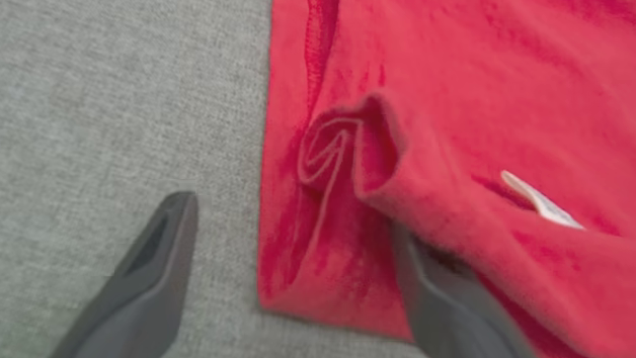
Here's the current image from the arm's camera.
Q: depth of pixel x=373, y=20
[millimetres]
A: 167 mm, roughly.
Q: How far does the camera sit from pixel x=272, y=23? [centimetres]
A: 16.0 cm.
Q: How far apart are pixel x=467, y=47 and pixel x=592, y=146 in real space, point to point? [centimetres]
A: 5.7 cm or so.
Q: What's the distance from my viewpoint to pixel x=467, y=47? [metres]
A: Depth: 0.184 m.
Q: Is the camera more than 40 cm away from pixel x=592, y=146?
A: no
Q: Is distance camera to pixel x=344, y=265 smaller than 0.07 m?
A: no
